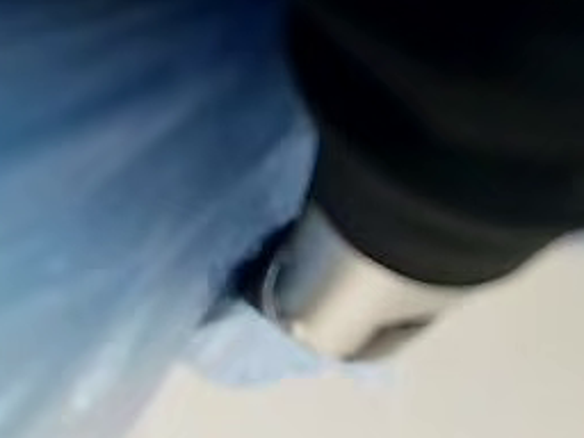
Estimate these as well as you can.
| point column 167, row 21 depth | 5.7 in |
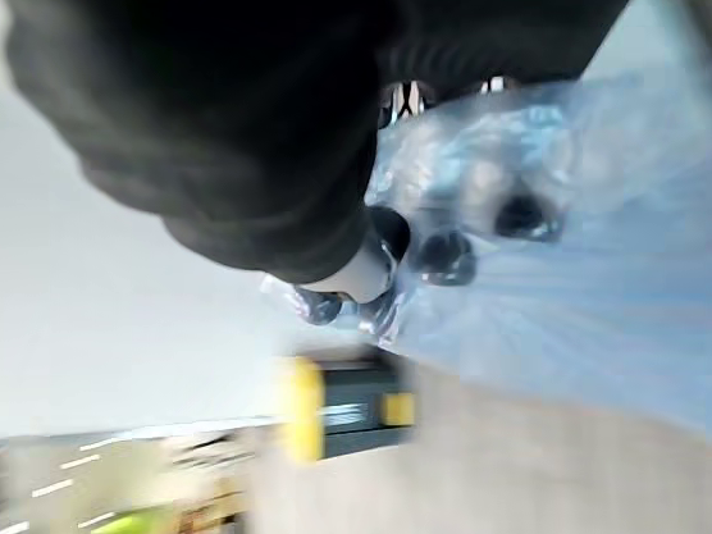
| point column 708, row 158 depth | 6.0 in |
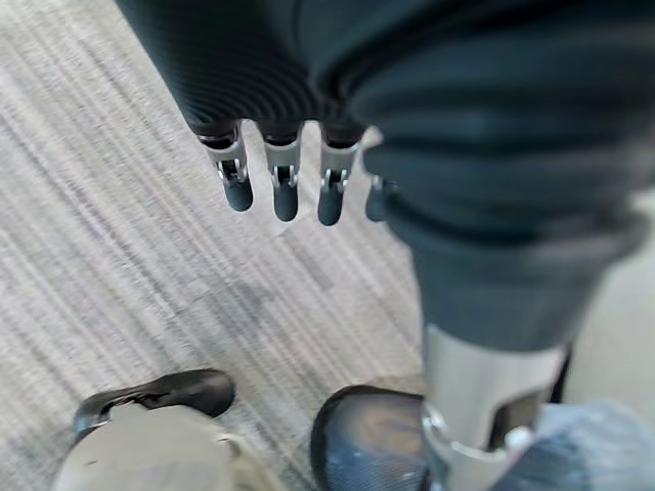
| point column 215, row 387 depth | 16.4 in |
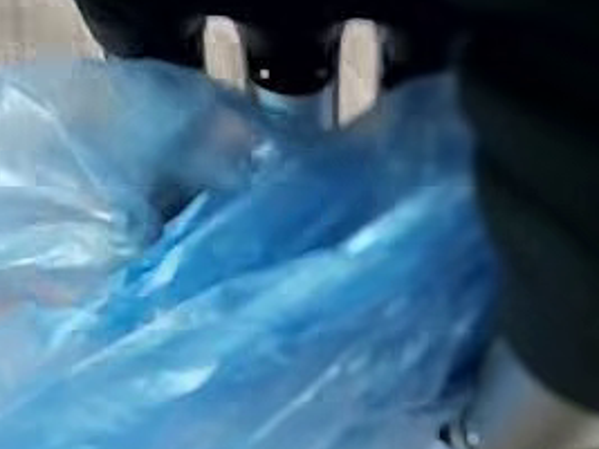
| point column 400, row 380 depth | 4.2 in |
